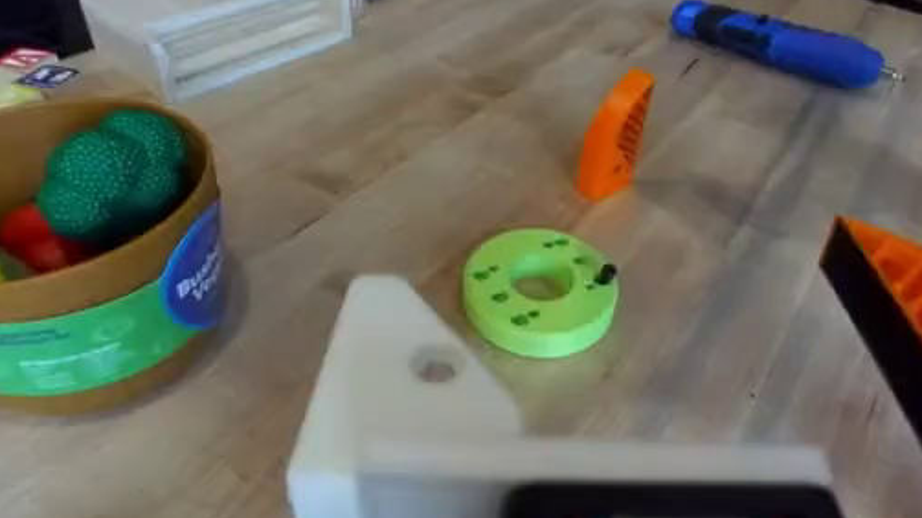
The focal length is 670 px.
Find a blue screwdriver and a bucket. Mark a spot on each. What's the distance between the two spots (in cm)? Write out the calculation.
Blue screwdriver: at (816, 54), depth ≈ 63.1 cm
Bucket: at (70, 338), depth ≈ 27.0 cm
Gap in the image plane ≈ 50.1 cm
Depth gap = 63.1 - 27.0 = 36.1 cm
Straight-line distance = √(gap in the image plane² + depth gap²) = √(50.1² + 36.1²) = 61.8 cm
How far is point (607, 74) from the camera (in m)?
0.63
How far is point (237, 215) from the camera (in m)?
0.43
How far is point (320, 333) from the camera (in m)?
0.36
